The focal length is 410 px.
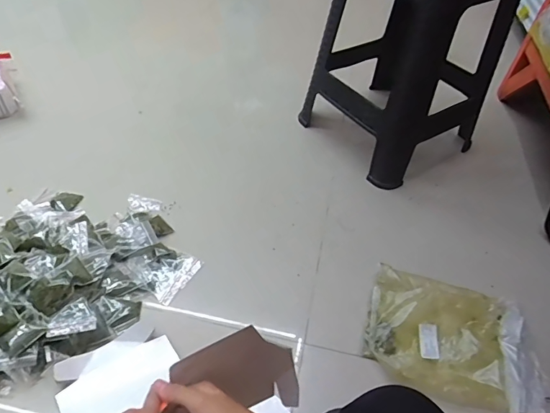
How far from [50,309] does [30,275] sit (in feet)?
0.224

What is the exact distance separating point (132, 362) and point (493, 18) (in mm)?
1042

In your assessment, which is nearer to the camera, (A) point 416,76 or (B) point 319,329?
(B) point 319,329

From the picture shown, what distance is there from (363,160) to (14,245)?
31.18 inches

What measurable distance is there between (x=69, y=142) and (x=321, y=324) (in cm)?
97.2

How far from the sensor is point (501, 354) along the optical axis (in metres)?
0.680

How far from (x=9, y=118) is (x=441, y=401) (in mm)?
1182

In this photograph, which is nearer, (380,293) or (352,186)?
(380,293)

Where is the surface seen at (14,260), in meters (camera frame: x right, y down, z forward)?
(-0.458, 0.096, 0.717)

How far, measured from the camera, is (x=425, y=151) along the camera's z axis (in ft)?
3.225

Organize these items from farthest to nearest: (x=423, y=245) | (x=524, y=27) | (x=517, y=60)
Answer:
1. (x=524, y=27)
2. (x=517, y=60)
3. (x=423, y=245)

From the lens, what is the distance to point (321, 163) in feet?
3.733

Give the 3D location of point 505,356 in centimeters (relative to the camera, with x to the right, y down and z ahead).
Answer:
(39.1, 25.4, 67.5)

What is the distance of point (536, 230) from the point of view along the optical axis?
0.926m

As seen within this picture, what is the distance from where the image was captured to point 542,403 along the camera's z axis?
0.636m

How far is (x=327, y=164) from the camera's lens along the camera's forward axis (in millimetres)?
1112

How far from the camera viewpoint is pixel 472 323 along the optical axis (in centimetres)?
70.4

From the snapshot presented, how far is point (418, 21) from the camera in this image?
2.689ft

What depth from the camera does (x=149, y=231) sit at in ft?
2.650

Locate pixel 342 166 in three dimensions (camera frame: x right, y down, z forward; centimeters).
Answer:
(17.9, -10.6, 108.6)

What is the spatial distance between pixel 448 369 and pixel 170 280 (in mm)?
515

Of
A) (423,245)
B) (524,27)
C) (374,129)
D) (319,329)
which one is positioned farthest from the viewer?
(524,27)

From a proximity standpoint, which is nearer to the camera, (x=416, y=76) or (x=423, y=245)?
(x=416, y=76)
